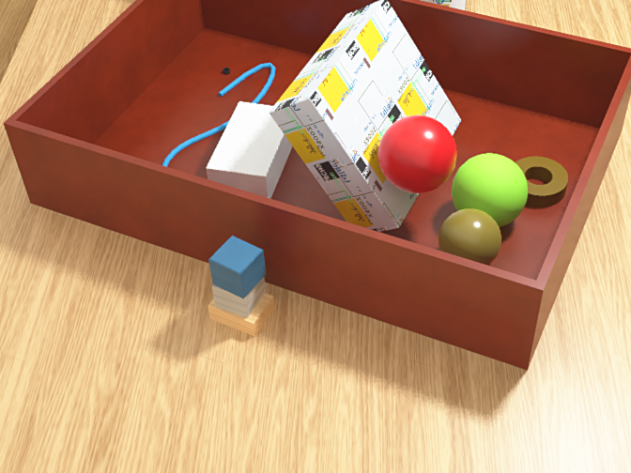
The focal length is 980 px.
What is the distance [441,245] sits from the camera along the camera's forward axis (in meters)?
1.023

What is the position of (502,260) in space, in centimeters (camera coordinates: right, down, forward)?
(20.3, 2.6, 105.7)

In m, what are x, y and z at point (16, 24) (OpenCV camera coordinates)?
(-0.757, -0.536, 2.498)

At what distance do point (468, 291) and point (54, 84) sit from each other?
20.84 inches

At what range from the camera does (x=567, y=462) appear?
885mm

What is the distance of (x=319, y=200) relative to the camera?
1133 millimetres

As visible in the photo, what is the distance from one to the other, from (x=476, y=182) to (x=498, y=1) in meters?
0.482

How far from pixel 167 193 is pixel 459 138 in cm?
38.5

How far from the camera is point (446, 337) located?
978 mm

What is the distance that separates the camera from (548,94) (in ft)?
3.954

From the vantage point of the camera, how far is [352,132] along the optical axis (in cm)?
101.8

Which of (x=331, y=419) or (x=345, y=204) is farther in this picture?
(x=345, y=204)

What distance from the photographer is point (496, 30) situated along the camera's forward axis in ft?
3.861

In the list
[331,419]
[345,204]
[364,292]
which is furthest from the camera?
[345,204]

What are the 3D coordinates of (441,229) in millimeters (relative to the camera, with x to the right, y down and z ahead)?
(133, -7, 1027)

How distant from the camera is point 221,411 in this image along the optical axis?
3.078 feet

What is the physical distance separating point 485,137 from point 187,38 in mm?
442

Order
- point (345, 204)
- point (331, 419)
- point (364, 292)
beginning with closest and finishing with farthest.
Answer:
point (331, 419)
point (364, 292)
point (345, 204)

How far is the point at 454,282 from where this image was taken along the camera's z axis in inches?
36.10

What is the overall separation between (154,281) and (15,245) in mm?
173

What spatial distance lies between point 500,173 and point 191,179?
325 millimetres
